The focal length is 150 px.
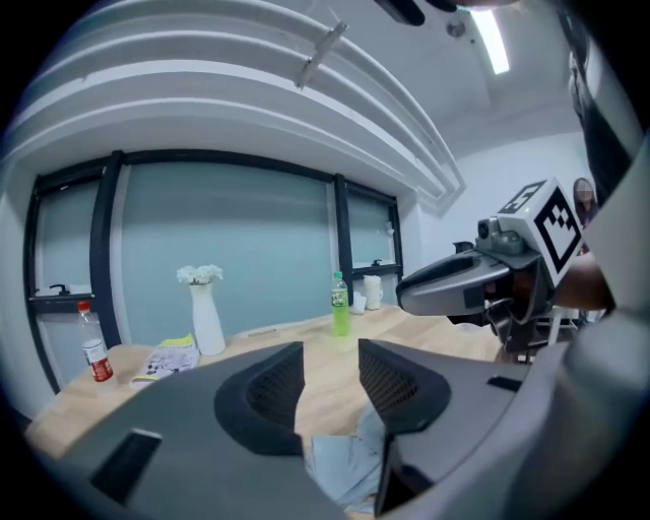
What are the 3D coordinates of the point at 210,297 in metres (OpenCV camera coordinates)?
(-0.382, 0.118, 0.422)

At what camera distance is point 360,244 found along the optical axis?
4.819ft

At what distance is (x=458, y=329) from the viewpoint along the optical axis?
0.448m

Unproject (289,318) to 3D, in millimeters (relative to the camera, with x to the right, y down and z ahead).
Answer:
(-271, 417, 1051)

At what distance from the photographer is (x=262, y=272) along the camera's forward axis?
963mm

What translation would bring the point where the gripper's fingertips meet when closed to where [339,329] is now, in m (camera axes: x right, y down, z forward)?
(0.038, 0.202, 0.427)

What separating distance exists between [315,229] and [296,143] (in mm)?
636

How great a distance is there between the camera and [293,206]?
110.9 cm

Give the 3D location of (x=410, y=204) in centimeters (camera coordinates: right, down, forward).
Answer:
(98.2, -66.6, 160.0)

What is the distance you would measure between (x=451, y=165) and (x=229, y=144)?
2.097 metres

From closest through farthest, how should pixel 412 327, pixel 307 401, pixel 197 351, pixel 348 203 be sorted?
pixel 307 401
pixel 197 351
pixel 412 327
pixel 348 203

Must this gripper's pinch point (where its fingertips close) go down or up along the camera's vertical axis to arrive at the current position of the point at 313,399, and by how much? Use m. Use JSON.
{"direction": "down", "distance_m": 0.236}

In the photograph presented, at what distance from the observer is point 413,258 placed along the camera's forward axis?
161.8 centimetres

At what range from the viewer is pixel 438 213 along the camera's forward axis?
82.03 inches

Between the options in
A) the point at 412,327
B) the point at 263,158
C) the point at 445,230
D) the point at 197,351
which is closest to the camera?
the point at 197,351

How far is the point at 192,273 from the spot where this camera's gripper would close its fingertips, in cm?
49.7

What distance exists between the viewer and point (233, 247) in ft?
2.833

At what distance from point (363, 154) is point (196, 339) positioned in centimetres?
150.2

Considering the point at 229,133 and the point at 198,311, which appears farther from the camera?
the point at 229,133

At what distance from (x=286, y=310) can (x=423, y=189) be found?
222.8cm

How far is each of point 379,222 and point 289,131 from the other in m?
1.294

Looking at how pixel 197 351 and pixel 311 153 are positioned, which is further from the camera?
pixel 311 153

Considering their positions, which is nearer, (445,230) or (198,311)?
(198,311)

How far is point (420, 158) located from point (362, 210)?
2.729 ft

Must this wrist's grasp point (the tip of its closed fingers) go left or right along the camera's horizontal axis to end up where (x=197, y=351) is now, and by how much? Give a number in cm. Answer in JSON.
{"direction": "left", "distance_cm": 42.3}

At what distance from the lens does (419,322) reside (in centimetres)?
57.6

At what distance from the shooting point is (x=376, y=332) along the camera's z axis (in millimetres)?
540
